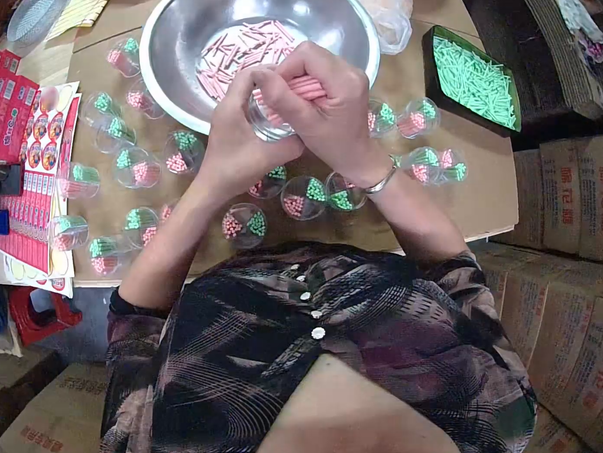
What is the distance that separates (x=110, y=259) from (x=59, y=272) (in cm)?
20.7

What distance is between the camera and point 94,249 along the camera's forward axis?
33.3 cm

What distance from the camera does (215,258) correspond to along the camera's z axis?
41.4cm

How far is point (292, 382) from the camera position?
16.3cm

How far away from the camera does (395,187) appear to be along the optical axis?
246 millimetres

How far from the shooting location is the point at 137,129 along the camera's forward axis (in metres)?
0.386

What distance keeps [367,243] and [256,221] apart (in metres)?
0.226

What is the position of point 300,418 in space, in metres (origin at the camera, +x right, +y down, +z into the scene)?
(0.002, 0.125, 0.140)

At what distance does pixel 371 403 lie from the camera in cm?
14.8

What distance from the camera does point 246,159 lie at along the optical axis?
212mm

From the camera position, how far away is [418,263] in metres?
0.299

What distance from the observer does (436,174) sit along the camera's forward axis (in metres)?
0.412

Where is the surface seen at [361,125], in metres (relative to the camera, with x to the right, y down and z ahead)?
(0.047, -0.077, 0.191)

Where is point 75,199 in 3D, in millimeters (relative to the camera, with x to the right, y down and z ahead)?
(-429, -48, 370)
